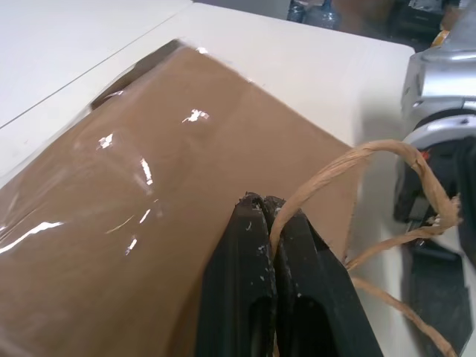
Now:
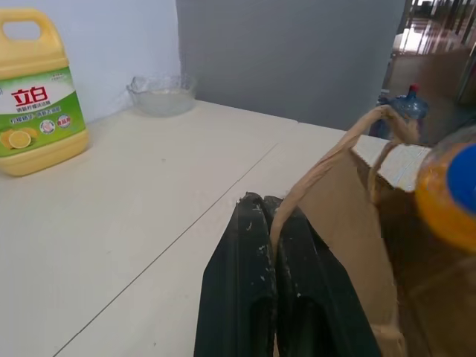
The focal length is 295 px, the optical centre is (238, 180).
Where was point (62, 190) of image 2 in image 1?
out of view
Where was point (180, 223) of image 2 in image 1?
[19, 106]
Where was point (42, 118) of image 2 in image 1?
out of view
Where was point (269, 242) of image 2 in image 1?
on the gripper
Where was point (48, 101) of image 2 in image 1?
out of view
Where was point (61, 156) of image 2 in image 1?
out of view
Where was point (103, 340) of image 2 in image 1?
out of view
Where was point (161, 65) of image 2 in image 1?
out of view
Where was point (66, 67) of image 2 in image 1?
out of view
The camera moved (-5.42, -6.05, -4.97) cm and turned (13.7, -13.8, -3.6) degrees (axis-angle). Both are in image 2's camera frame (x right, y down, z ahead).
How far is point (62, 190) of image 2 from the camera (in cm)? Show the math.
In image 1: out of view, so can't triangulate
Depth by eye ≈ 41.6 cm
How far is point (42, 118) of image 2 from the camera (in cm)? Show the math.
In image 1: out of view, so can't triangulate
Depth by eye ≈ 42.9 cm
